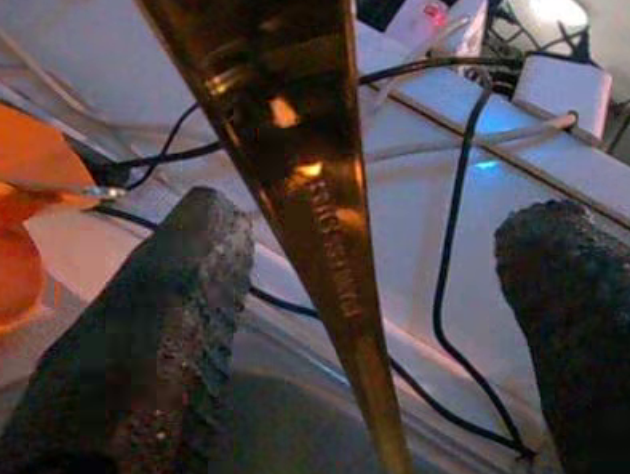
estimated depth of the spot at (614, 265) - 8cm
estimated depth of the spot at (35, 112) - 56cm
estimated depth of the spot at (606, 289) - 7cm
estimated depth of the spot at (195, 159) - 53cm
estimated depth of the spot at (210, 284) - 8cm
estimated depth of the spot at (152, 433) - 6cm
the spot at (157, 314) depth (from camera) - 7cm
